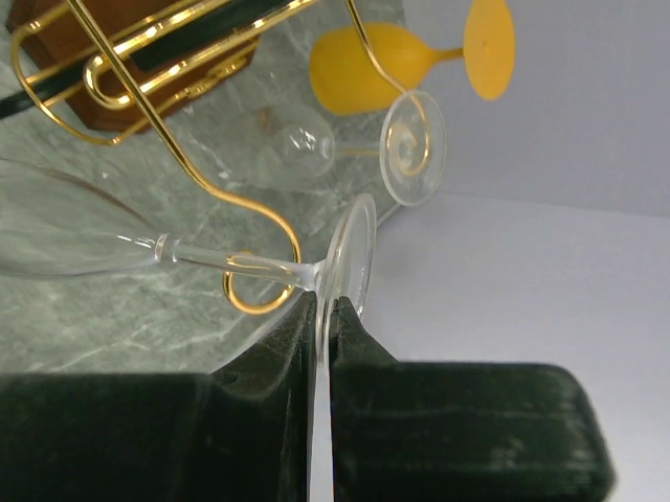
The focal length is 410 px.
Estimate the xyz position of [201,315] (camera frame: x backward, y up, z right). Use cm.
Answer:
(-48.0, -7.9, -16.5)

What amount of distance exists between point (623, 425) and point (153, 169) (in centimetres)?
49.7

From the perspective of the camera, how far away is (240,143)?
1.554 feet

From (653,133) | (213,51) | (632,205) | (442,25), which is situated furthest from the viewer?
(442,25)

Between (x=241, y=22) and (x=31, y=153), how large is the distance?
281mm

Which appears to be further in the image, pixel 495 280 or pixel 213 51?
pixel 495 280

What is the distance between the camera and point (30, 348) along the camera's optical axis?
1.204ft

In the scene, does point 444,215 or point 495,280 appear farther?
point 444,215

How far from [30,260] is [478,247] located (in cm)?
54.9

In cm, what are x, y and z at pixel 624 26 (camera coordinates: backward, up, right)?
(-45.5, 24.7, 31.4)

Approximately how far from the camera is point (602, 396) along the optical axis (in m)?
0.379

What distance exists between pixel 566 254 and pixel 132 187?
1.716 feet

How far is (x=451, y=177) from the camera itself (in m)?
0.742

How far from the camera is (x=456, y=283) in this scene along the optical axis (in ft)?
1.840

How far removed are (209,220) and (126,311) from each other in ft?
0.422

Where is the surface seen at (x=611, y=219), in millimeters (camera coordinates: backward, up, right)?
(-561, 40, 370)

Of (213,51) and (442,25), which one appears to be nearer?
(213,51)

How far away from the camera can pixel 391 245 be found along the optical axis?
683 mm

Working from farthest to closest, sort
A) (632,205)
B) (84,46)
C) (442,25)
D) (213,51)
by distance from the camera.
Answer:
(442,25), (632,205), (84,46), (213,51)

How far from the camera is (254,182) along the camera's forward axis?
1.624ft

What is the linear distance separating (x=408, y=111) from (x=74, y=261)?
19.2cm

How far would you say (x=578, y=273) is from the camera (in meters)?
0.506

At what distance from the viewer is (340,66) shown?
37.1 centimetres
